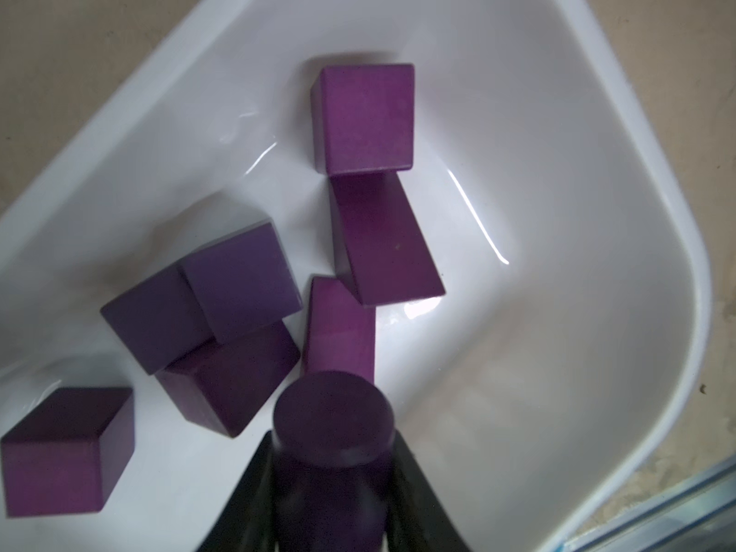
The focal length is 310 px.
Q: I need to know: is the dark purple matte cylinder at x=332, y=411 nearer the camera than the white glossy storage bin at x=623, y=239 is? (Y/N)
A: Y
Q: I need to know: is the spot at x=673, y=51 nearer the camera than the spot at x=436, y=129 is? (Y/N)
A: N
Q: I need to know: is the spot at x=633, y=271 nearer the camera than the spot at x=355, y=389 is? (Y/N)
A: N
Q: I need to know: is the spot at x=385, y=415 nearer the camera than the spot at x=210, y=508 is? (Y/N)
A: Y
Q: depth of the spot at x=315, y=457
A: approx. 65 millimetres
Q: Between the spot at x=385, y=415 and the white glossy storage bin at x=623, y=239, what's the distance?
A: approx. 91 millimetres
